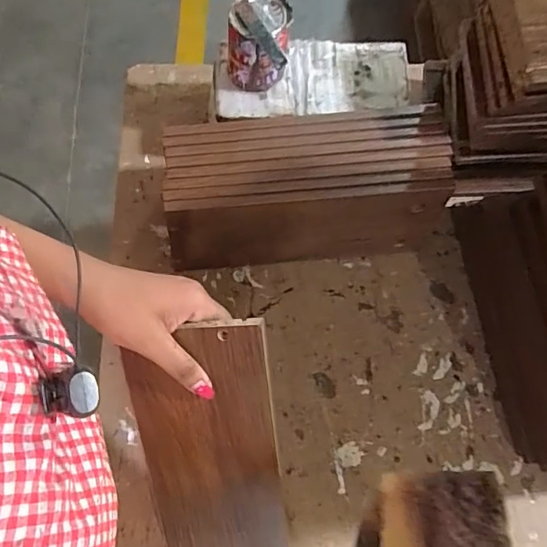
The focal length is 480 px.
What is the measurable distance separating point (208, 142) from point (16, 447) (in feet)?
1.236

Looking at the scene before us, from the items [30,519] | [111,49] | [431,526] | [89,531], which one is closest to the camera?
[30,519]

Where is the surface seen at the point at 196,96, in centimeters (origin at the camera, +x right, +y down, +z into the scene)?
(-11.1, -24.1, 65.5)

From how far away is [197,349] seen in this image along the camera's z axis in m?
0.351

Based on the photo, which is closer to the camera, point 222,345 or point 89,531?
point 89,531

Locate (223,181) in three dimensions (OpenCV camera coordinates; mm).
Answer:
(-55, -94, 493)

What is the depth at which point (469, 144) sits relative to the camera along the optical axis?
23.24 inches

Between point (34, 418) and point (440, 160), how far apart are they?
1.524 feet

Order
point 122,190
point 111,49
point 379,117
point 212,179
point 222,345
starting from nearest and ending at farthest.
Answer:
point 222,345 < point 212,179 < point 379,117 < point 122,190 < point 111,49

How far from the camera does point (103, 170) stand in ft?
5.287

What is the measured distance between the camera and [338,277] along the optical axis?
596 mm

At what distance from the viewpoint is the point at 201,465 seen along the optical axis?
0.392 meters

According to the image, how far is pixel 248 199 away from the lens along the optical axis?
49.0 centimetres

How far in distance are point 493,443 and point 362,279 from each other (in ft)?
0.755

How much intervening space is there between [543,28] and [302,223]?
264mm

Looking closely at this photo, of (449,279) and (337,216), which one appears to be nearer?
(337,216)

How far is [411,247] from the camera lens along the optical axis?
62.0cm

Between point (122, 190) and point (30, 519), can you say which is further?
point (122, 190)

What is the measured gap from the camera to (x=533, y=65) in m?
0.462

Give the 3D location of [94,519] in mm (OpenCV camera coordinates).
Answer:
(-94, 128, 230)

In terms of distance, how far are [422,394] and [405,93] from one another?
1.123 feet

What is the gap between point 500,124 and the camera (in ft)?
1.732

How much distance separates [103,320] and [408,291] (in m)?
0.395
